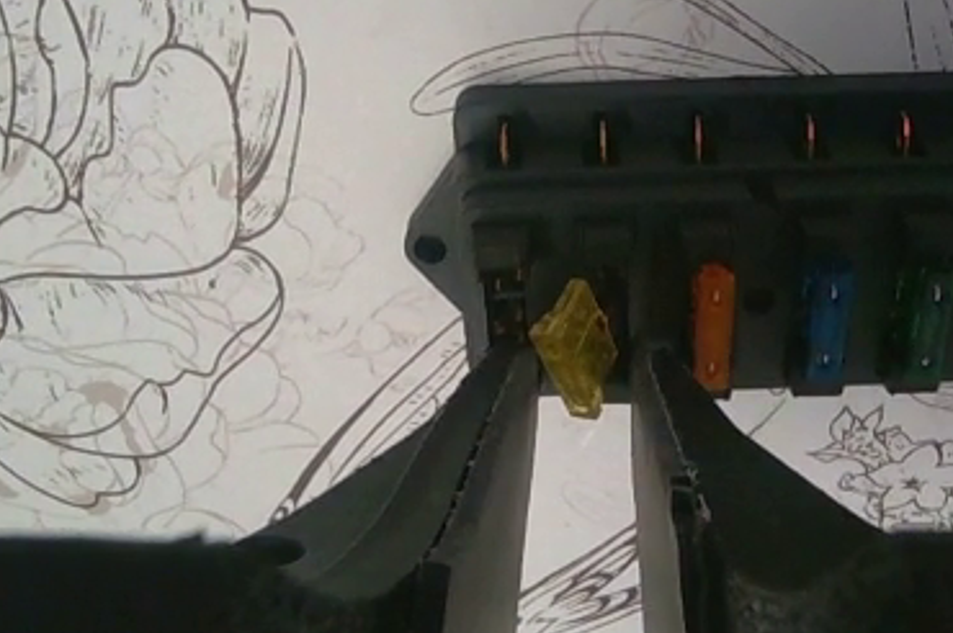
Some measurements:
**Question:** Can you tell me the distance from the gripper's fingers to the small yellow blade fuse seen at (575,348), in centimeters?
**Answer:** Something like 0.5 cm.

